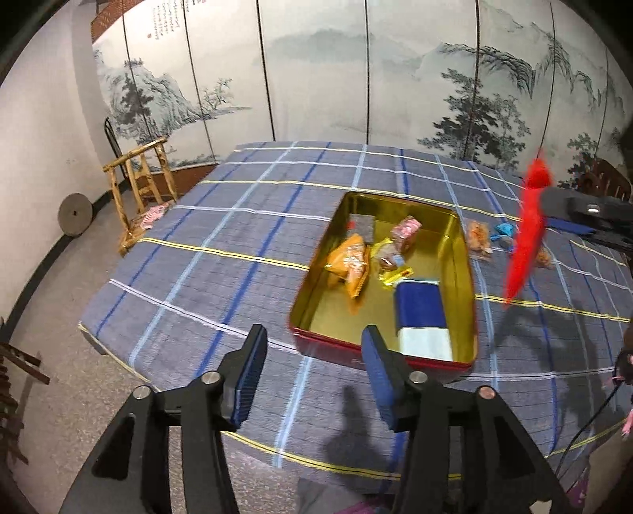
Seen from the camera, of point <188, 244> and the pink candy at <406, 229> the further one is point <188, 244>.
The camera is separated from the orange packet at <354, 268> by 26.6 cm.
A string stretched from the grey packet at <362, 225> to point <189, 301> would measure 25.4 cm.
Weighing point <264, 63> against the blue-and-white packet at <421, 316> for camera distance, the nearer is the blue-and-white packet at <421, 316>.
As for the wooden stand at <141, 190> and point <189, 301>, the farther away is the wooden stand at <141, 190>.
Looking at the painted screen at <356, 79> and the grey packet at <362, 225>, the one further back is the painted screen.
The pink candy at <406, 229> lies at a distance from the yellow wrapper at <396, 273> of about 6.6 cm.
